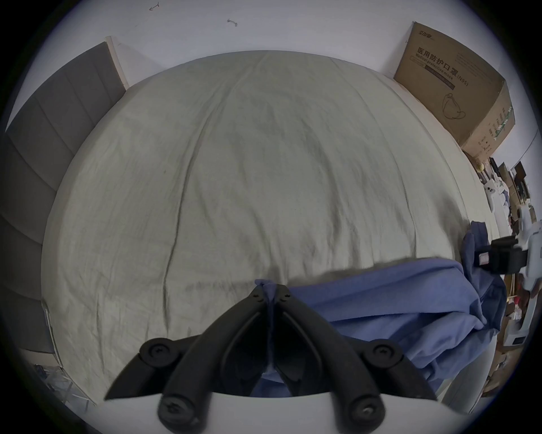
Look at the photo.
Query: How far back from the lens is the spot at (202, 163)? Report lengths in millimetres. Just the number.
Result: 162
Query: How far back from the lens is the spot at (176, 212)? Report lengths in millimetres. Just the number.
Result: 138
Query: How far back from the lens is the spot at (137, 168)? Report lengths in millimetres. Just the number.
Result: 161
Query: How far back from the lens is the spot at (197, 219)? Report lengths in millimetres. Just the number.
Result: 137
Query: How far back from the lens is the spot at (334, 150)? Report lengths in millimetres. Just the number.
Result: 177
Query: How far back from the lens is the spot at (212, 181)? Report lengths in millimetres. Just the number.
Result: 153
